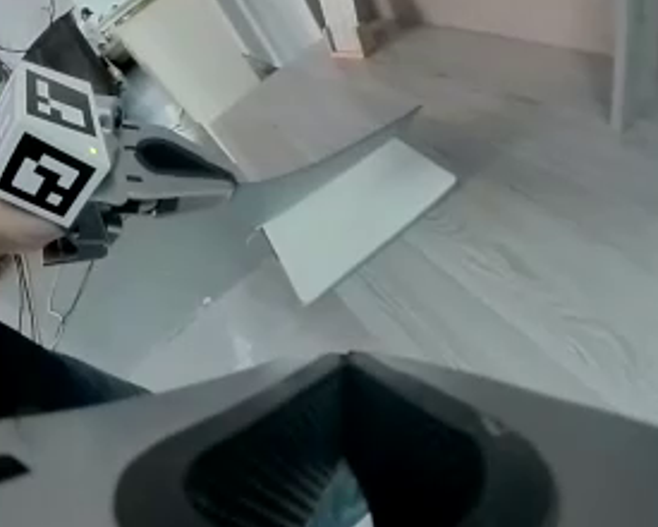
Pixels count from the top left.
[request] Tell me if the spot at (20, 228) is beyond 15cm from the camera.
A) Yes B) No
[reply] A) Yes
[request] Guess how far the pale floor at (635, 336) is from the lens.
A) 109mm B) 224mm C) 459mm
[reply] B) 224mm
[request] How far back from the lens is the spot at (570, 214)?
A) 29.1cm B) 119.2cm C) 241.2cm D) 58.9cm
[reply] A) 29.1cm
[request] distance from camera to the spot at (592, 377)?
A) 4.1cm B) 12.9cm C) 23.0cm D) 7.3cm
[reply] C) 23.0cm
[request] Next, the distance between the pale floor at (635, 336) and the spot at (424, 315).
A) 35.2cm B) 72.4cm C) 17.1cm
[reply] C) 17.1cm
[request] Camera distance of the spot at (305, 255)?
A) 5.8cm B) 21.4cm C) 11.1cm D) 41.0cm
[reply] D) 41.0cm
